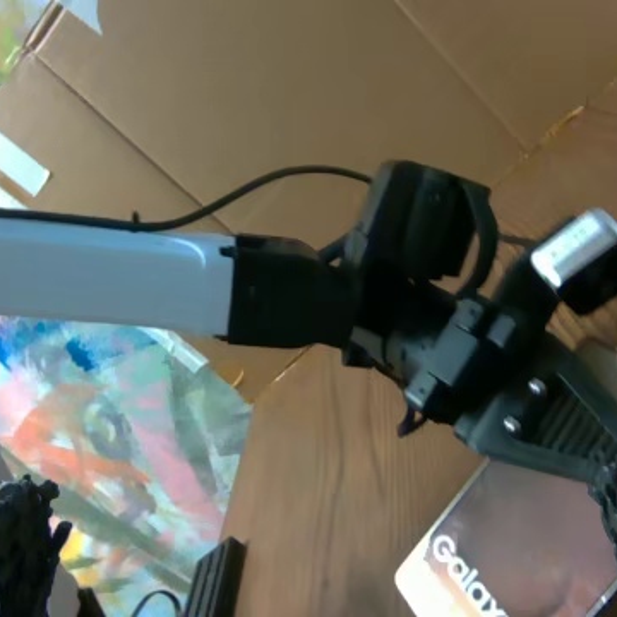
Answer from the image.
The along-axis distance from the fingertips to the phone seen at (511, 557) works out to 0.114 meters.
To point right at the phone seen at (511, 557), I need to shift 0.095 meters right and 0.142 meters down.
